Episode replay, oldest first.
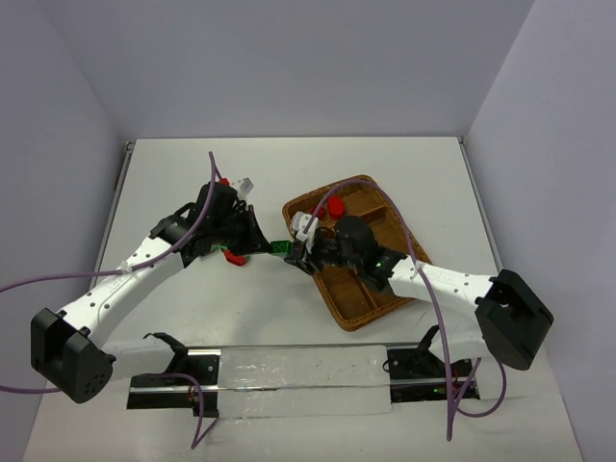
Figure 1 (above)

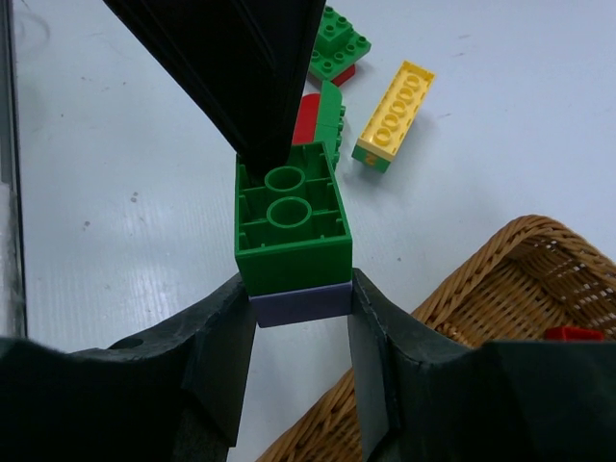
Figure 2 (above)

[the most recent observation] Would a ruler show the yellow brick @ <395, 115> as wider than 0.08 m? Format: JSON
{"result": false}
